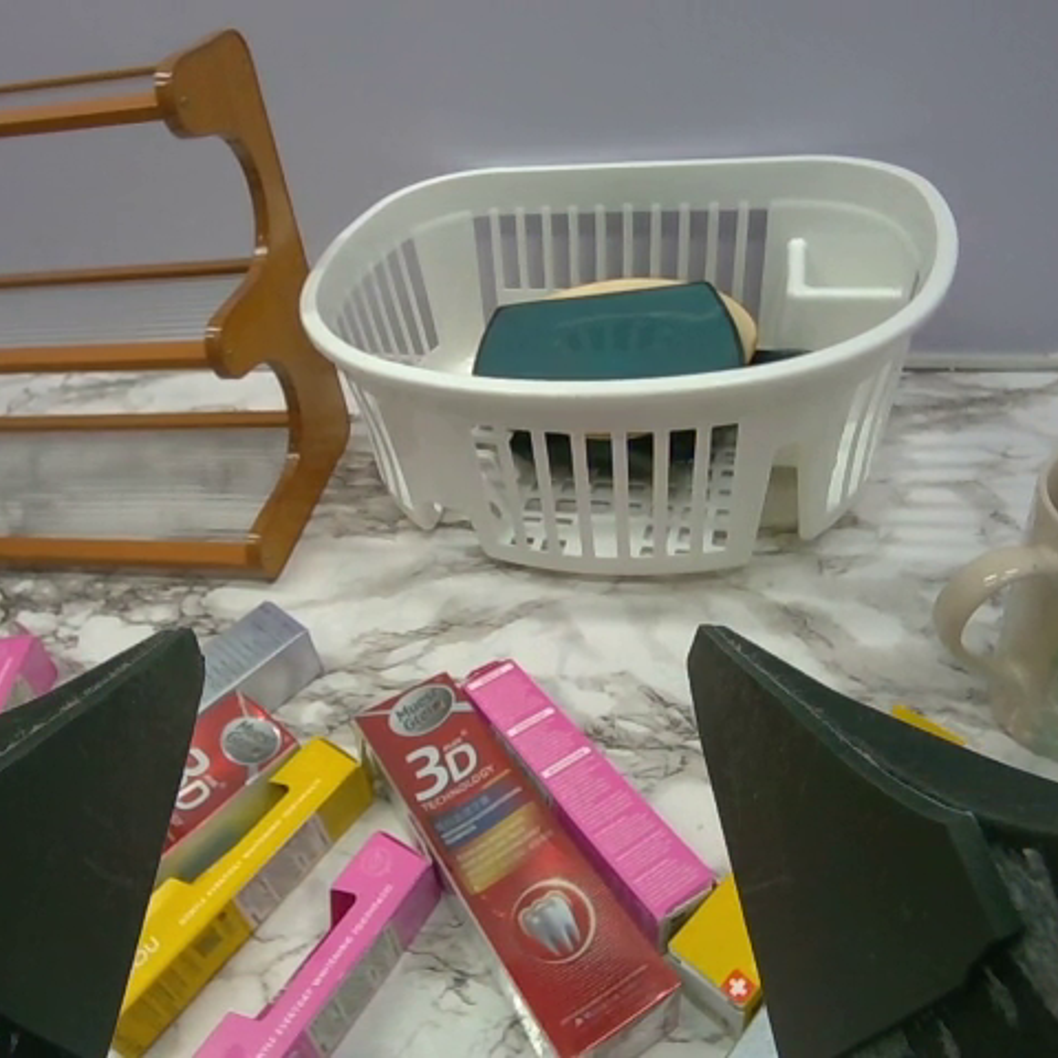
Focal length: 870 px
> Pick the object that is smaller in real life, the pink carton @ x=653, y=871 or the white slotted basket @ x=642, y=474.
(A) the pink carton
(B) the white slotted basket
A
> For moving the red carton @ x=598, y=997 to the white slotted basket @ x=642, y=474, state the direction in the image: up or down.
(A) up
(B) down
A
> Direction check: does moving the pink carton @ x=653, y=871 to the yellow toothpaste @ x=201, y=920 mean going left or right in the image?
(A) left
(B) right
A
